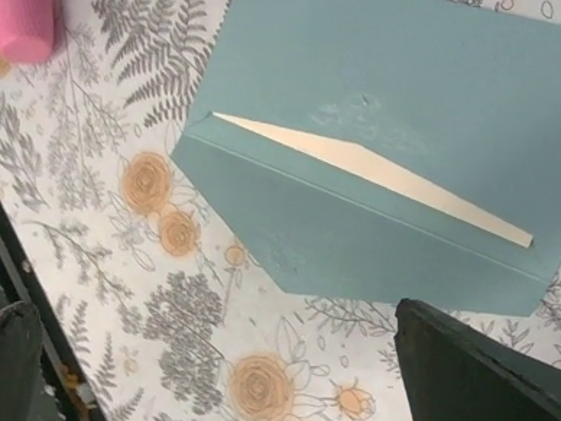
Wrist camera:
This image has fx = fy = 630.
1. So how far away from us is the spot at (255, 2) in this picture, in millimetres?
373 mm
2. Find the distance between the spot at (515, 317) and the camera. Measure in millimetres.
300 mm
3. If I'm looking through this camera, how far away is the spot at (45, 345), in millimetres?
428 mm
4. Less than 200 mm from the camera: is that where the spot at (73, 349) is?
no
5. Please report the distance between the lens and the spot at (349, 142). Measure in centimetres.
34 cm
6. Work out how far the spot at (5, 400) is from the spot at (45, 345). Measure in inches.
13 in
